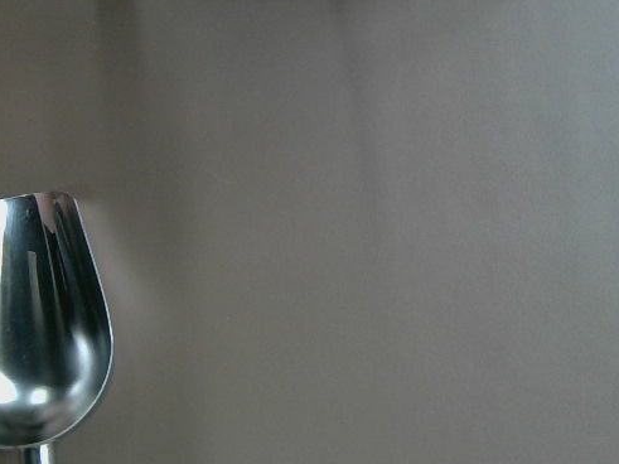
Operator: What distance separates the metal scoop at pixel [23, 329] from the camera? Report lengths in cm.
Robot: Somewhere near 33 cm.
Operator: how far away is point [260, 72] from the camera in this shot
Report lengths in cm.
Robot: I'd estimate 37 cm.
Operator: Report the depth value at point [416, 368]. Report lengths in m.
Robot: 0.35 m or so.
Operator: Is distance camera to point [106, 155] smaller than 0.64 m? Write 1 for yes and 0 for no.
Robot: 1
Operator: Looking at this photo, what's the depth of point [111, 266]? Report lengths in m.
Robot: Around 0.35 m.
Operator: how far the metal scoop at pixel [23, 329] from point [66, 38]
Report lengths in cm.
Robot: Looks like 18 cm.
